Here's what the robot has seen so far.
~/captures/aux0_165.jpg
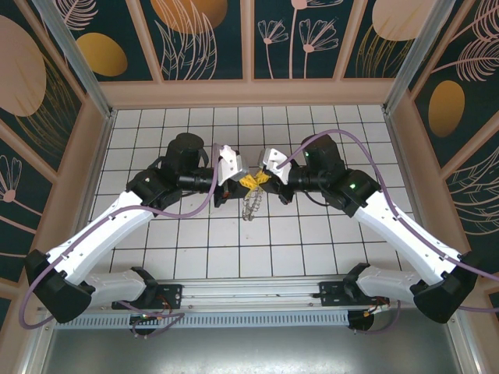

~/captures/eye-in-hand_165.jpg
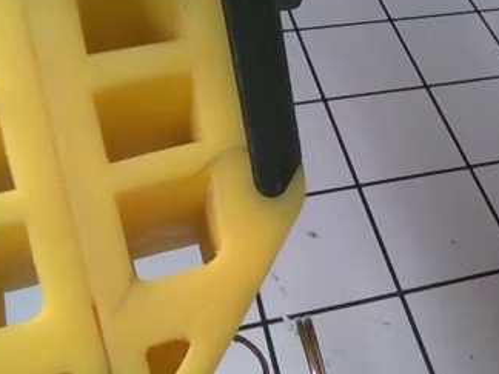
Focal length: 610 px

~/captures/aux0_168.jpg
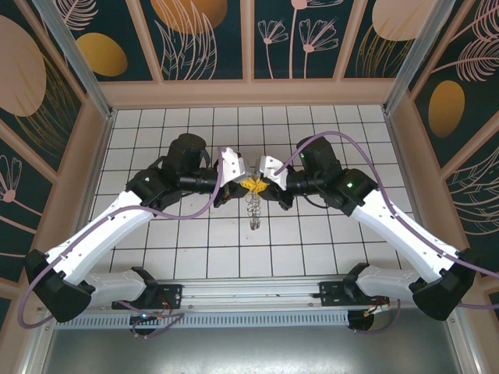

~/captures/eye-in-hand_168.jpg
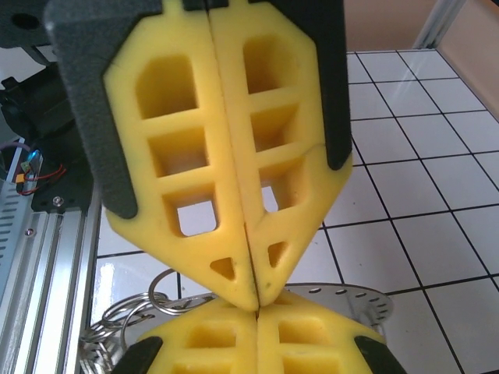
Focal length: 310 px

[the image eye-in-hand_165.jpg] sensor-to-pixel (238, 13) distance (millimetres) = 69
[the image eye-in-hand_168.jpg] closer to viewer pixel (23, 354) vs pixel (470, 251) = pixel (23, 354)
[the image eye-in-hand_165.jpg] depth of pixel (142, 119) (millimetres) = 74
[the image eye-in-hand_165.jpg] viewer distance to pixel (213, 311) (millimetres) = 71
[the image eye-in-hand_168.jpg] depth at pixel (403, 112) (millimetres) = 573
